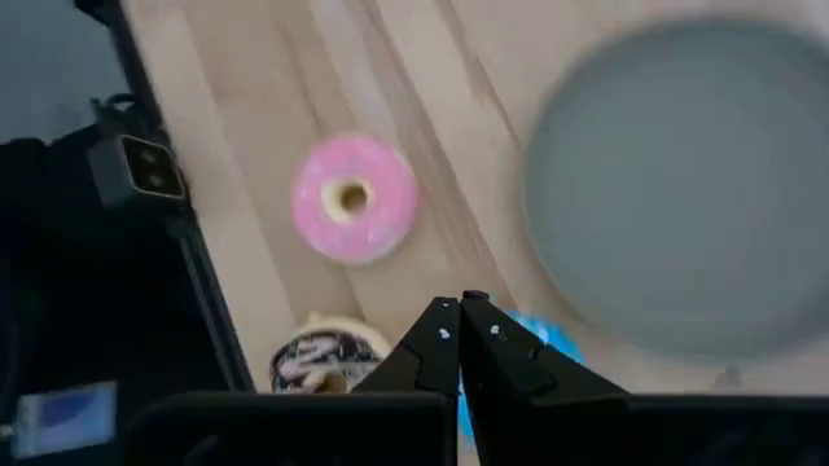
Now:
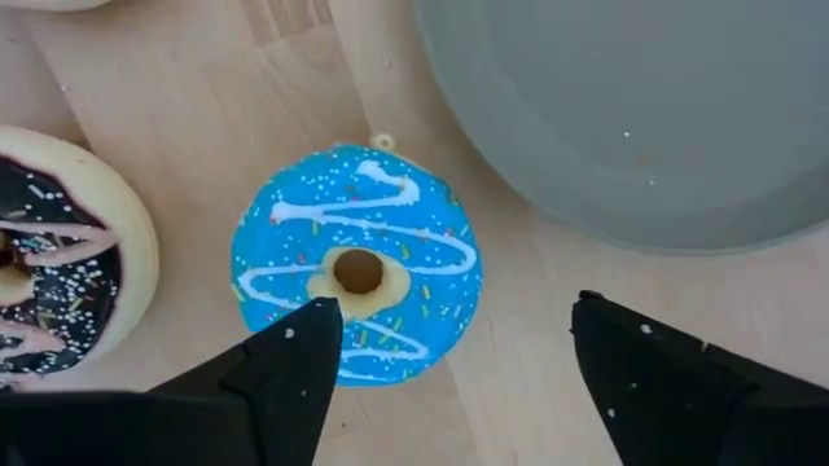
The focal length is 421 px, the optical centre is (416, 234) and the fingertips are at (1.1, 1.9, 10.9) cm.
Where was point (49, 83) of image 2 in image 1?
[349, 294]
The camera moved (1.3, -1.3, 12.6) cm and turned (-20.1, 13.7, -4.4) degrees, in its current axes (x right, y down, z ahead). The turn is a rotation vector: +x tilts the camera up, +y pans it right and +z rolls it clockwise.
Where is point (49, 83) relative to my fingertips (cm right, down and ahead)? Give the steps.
Match in image 1: (349, 294)
Lens distortion: small
Corrected for the turn = (349, 294) rotated by (20.1, -13.7, 4.4) degrees = (238, 133)
Parallax in x = 238 - 49 = 189 px
Pixels from centre = 238 - 416 = -178 px
Depth = (focal length * move right - pixels from centre * move ahead) / parallax = (421 * 1.3 - (-178) * 12.6) / 189 = (547.3 - (-2242.8)) / 189 = 2790.1 / 189 = 14.8 cm
Right of the camera = (x - centre x) * depth / focal length = (49 - 416) * 14.8 / 421 = -12.9 cm
Down from the camera = (y - centre y) * depth / focal length = (83 - 234) * 14.8 / 421 = -5.3 cm
Offset = (right, down, depth) - fingertips = (-12.9, -5.3, 14.8) - (1.1, 1.9, 10.9) = (-14.0, -7.2, 3.9) cm
Between the fingers? no
